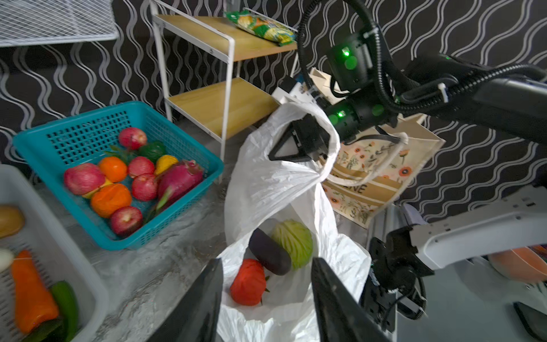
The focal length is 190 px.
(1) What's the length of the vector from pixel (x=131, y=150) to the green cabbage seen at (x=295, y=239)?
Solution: 18.6 inches
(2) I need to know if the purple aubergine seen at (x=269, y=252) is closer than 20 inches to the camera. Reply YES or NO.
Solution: YES
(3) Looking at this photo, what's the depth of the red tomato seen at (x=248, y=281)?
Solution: 13.3 inches
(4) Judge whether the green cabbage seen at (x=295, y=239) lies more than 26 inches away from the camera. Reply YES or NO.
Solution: NO
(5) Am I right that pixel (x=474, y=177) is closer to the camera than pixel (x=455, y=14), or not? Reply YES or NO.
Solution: NO
